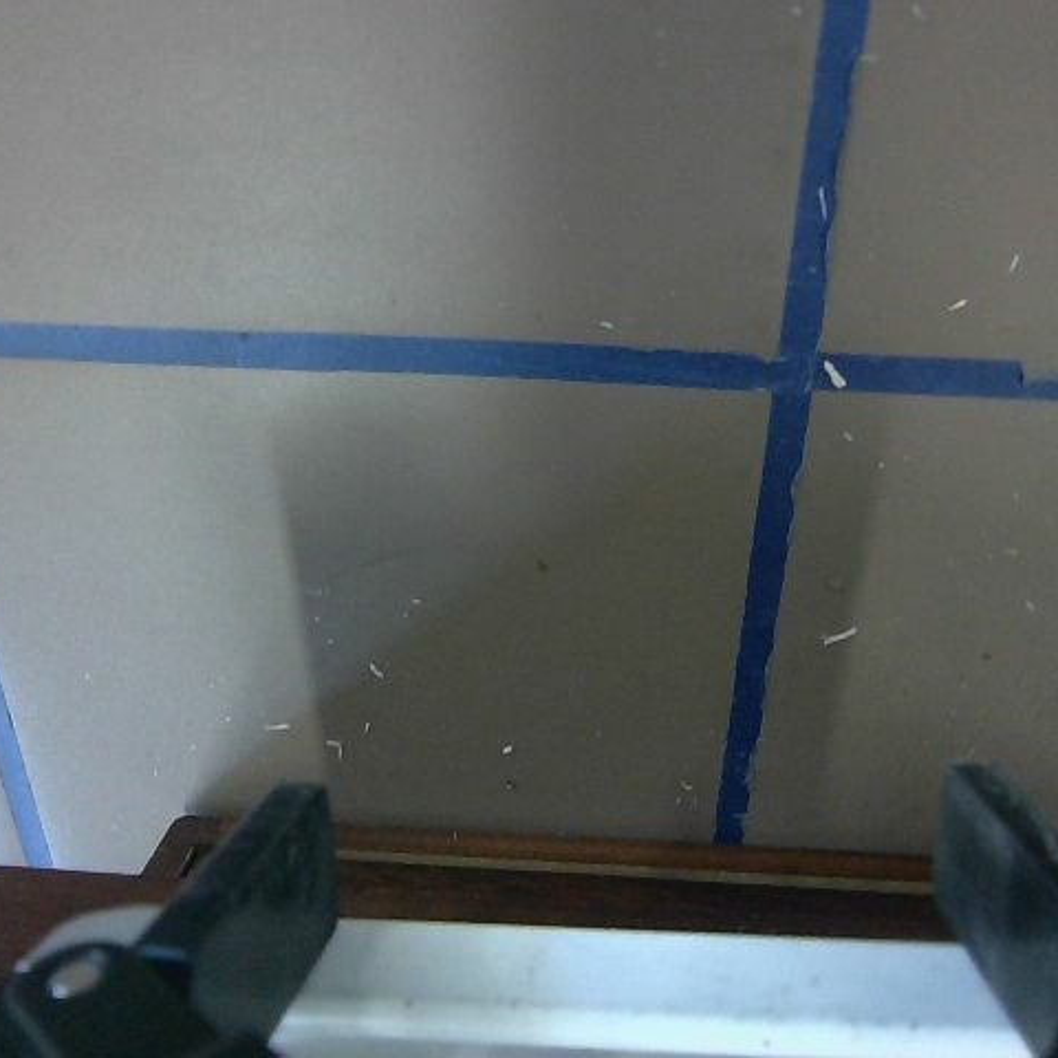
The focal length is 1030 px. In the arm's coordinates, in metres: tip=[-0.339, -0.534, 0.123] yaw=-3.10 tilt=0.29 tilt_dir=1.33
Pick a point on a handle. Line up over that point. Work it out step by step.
Handle: pixel (602, 979)
Going straight down, the gripper lands at: (642, 450)
Gap right in the picture: about -0.002 m
Gap up in the picture: about -0.024 m
Picture right, in the arm's axes = (cos(yaw), sin(yaw)) = (cos(-3.10), sin(-3.10)) = (-0.999, -0.042)
Picture up, in the arm's axes = (-sin(yaw), cos(yaw)) = (0.042, -0.999)
Move = gap right * picture right + gap up * picture up = -0.002 * (-0.999, -0.042) + (-0.024) * (0.042, -0.999) = (0.001, 0.024) m
Target = tip + move = (-0.339, -0.534) + (0.001, 0.024) = (-0.338, -0.510) m
Distance to move = sqrt(0.001^2 + 0.024^2) = 0.024 m
Lined up before moving (within 0.02 m)? 0.024 >= 0.02, so no
